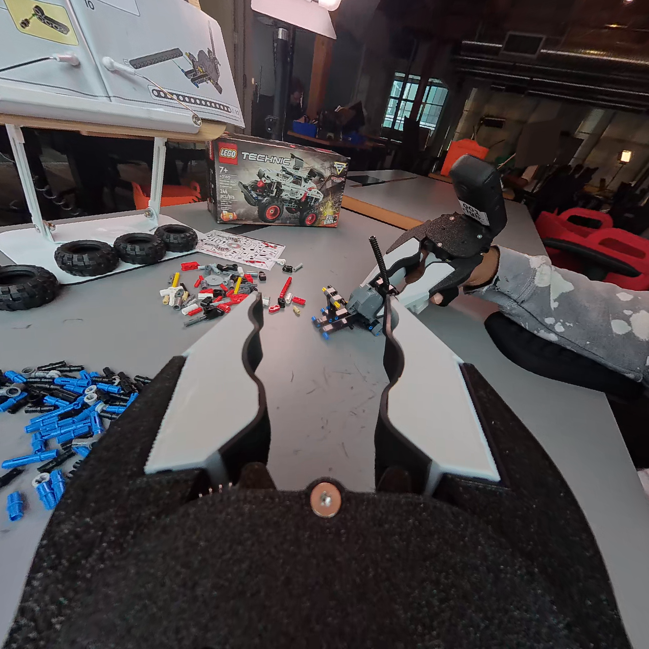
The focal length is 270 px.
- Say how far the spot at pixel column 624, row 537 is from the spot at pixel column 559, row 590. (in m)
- approx 0.26 meters
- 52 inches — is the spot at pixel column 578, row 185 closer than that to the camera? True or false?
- false
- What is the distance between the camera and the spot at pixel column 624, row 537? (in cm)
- Depth: 20 centimeters.
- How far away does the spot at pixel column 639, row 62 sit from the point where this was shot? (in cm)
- The spot at pixel column 639, row 62 sits about 398 centimeters away.
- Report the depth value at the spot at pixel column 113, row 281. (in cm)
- The depth is 32 centimeters.
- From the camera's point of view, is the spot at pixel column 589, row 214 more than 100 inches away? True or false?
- false
